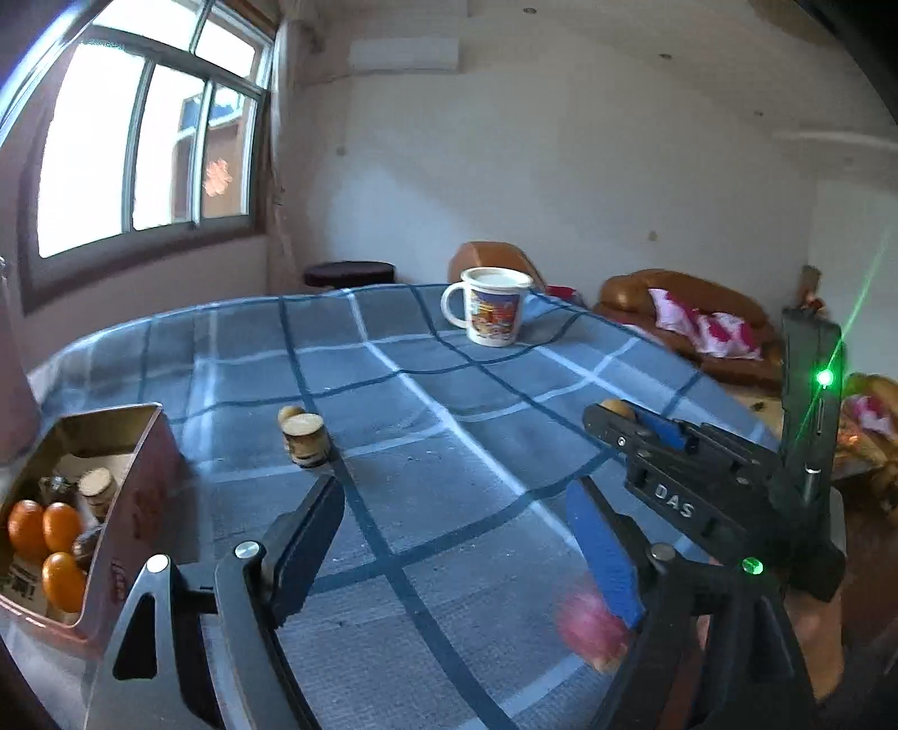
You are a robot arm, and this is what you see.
The mug near (494, 292) is roughly 11.8 centimetres across.
The mug near (494, 292) sits 44.4 centimetres from the camera.
